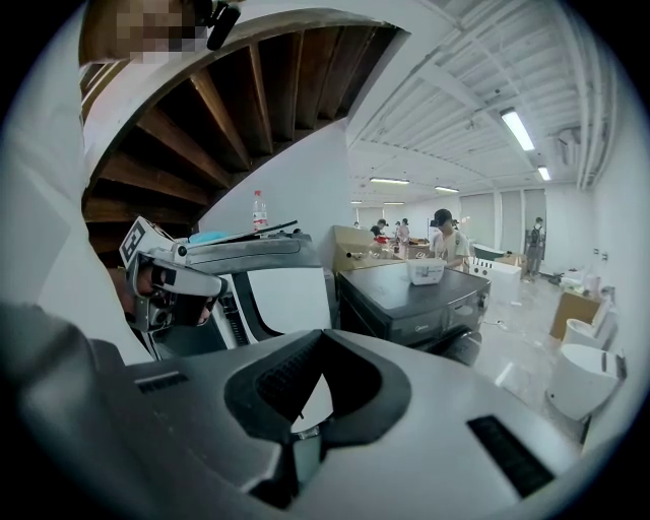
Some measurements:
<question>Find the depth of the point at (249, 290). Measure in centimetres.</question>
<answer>35.0</answer>
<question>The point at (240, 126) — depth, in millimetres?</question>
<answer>813</answer>
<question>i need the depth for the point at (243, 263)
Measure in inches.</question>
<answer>13.9</answer>
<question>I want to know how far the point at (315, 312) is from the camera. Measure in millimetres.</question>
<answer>480</answer>
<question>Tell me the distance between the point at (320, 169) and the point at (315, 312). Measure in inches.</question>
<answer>63.4</answer>
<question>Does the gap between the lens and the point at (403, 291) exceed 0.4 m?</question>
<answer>yes</answer>
